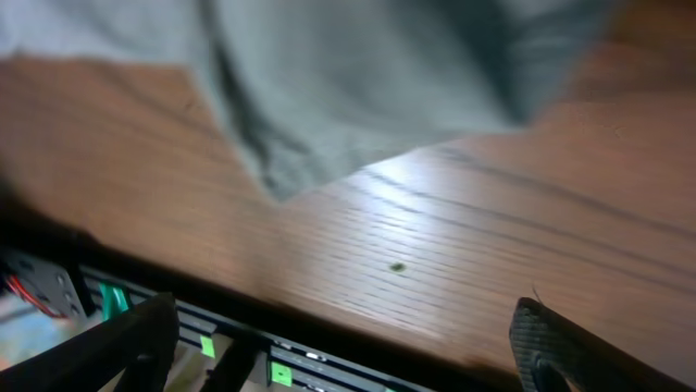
Input: In this image, how far are the gripper's fingertips from the leg hem at (359, 75), in centimeters? Digits only.
Output: 11.1
